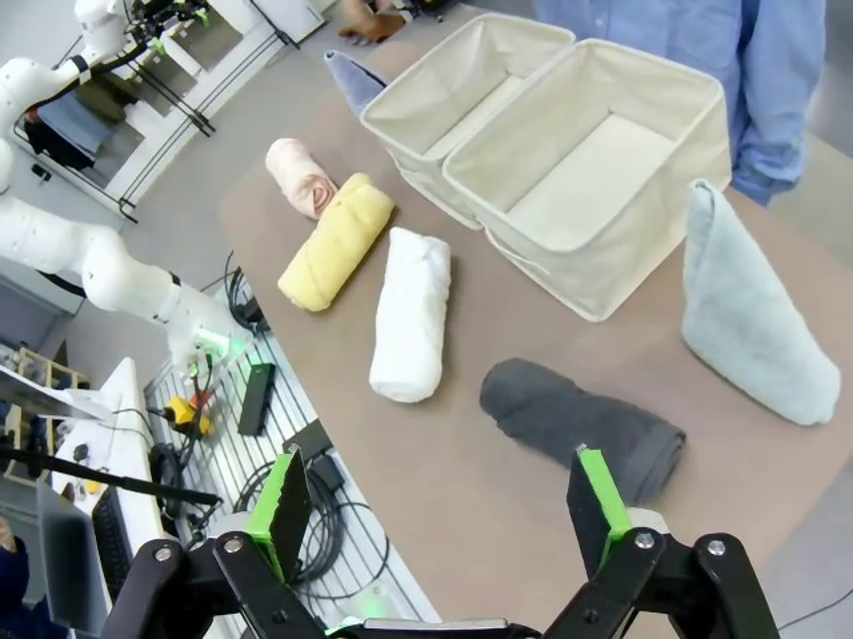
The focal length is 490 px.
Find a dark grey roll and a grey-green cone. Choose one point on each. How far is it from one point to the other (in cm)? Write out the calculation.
Dark grey roll: at (581, 426), depth: about 41.4 cm
Grey-green cone: at (748, 312), depth: about 33.8 cm
Offset in the image plane: about 16.1 cm
Depth offset = 41.4 - 33.8 = 7.6 cm
Total distance = sqrt(offset in the image plane^2 + depth offset^2) = sqrt(16.1^2 + 7.6^2) = 17.8 cm
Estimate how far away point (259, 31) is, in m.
3.552
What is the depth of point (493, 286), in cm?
60.9
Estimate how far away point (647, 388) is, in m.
0.469
